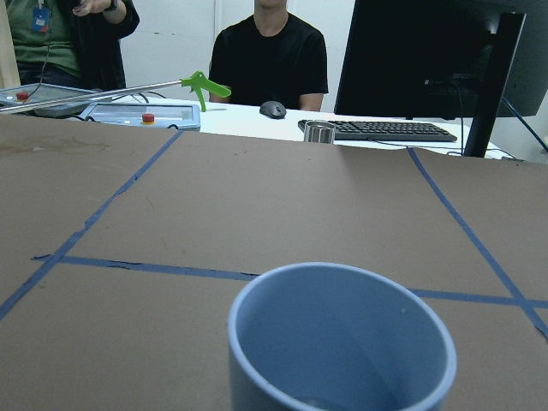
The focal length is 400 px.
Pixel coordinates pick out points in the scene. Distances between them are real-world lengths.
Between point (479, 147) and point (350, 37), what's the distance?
~329 millimetres.

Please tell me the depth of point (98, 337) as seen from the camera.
~263 millimetres.

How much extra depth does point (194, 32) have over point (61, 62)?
~894 millimetres.

